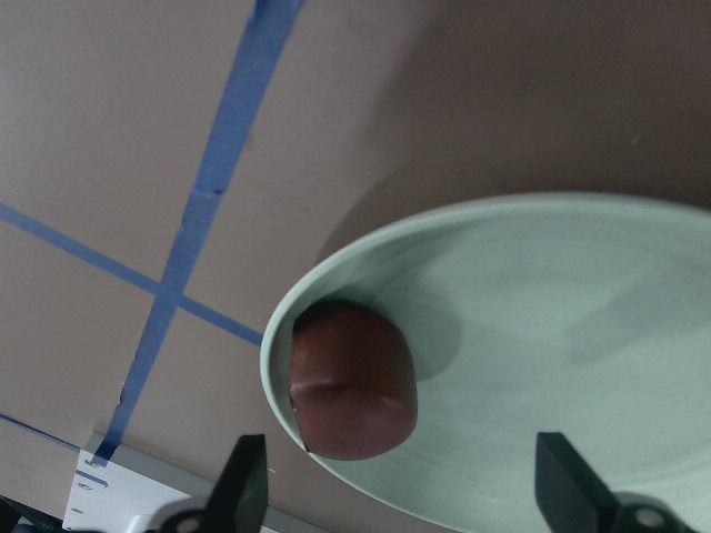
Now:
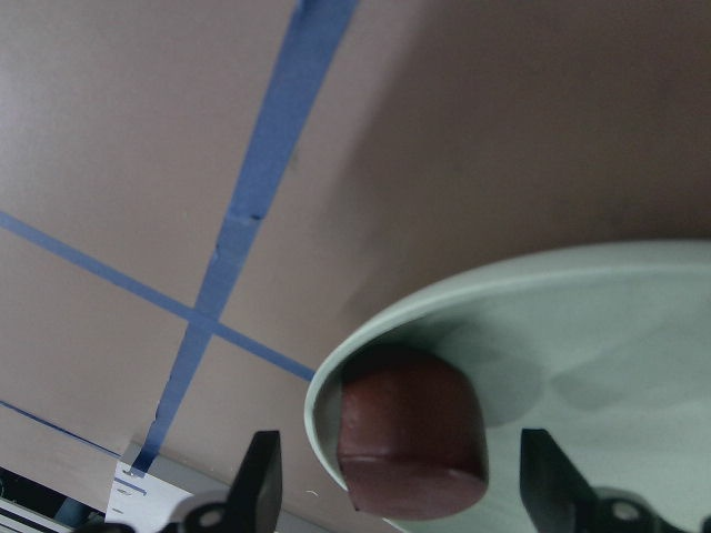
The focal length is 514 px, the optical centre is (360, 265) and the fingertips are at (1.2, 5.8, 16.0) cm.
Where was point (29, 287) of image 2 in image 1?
[3, 268]
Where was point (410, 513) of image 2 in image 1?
[352, 447]
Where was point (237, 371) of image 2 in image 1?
[200, 344]
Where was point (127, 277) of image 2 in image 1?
[98, 253]
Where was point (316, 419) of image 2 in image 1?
[270, 370]
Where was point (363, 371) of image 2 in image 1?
[310, 321]
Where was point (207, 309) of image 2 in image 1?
[172, 282]
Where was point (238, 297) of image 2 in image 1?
[201, 268]
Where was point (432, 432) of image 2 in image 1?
[366, 366]
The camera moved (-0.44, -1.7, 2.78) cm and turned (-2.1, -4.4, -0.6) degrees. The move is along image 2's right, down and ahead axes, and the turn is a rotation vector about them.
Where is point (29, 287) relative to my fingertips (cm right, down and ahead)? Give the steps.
Same point in image 1: (3, 268)
Lens distortion: small
Corrected for the turn = (3, 268) rotated by (2.1, 4.4, 0.6) degrees = (59, 246)
Parallax in y = 246 - 287 = -41 px
Pixels from centre = 246 - 265 = -19 px
Depth = (focal length * move down - pixels from centre * move ahead) / parallax = (514 * (-1.7) - (-19) * 2.78) / (-41) = (-873.8 - (-52.82)) / (-41) = -820.98 / (-41) = 20.0 cm
Right of the camera = (x - centre x) * depth / focal length = (29 - 360) * 20.0 / 514 = -12.9 cm
Down from the camera = (y - centre y) * depth / focal length = (287 - 265) * 20.0 / 514 = 0.9 cm
From the fingertips = (right, down, depth) - fingertips = (-12.9, 0.9, 20.0) - (1.2, 5.8, 16.0) = (-14.1, -4.9, 4.0) cm
Between the fingers? no
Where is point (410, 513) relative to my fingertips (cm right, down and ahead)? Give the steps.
Same point in image 1: (352, 447)
Lens distortion: small
Corrected for the turn = (352, 447) rotated by (2.1, 4.4, 0.6) degrees = (390, 426)
Parallax in y = 426 - 513 = -87 px
Pixels from centre = 426 - 265 = 161 px
Depth = (focal length * move down - pixels from centre * move ahead) / parallax = (514 * (-1.7) - 161 * 2.78) / (-87) = (-873.8 - 447.58) / (-87) = -1321.38 / (-87) = 15.2 cm
Right of the camera = (x - centre x) * depth / focal length = (410 - 360) * 15.2 / 514 = 1.5 cm
Down from the camera = (y - centre y) * depth / focal length = (513 - 265) * 15.2 / 514 = 7.3 cm
From the fingertips = (right, down, depth) - fingertips = (1.5, 7.3, 15.2) - (1.2, 5.8, 16.0) = (0.3, 1.5, -0.8) cm
Between the fingers? maybe
